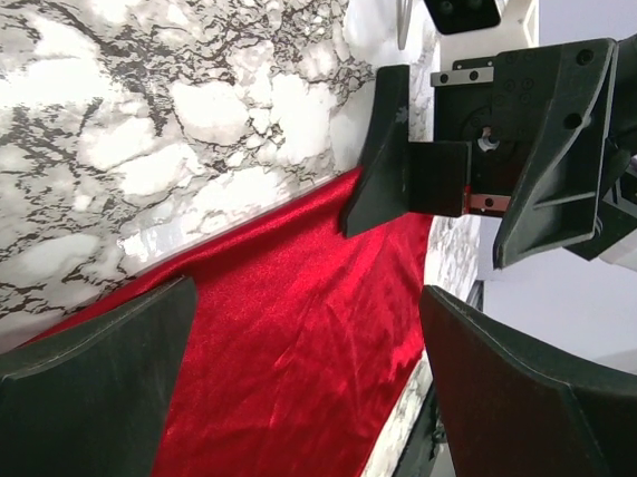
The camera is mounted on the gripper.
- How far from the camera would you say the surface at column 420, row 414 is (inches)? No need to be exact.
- About 21 inches.
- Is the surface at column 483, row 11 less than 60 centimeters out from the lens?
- Yes.
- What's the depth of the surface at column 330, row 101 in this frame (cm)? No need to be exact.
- Its depth is about 24 centimeters.
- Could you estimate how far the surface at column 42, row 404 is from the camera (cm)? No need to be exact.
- Roughly 7 centimeters.
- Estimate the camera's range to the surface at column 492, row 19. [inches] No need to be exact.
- Depth: 10 inches.
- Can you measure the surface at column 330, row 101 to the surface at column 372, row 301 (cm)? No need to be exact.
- About 15 centimeters apart.
